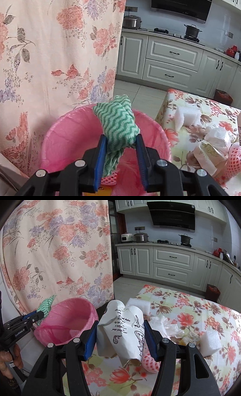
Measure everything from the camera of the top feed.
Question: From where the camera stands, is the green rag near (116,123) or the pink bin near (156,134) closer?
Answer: the green rag

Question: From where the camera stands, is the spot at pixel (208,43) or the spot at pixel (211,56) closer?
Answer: the spot at pixel (211,56)

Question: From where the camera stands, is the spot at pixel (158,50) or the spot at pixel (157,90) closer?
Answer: the spot at pixel (158,50)

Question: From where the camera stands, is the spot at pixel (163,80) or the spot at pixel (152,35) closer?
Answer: the spot at pixel (152,35)

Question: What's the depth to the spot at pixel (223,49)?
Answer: about 1.61 meters

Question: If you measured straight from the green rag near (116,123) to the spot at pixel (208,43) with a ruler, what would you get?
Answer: about 2.31 meters

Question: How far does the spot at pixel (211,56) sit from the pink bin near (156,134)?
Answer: about 1.68 meters

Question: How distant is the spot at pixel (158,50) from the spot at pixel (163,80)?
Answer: about 0.43 meters

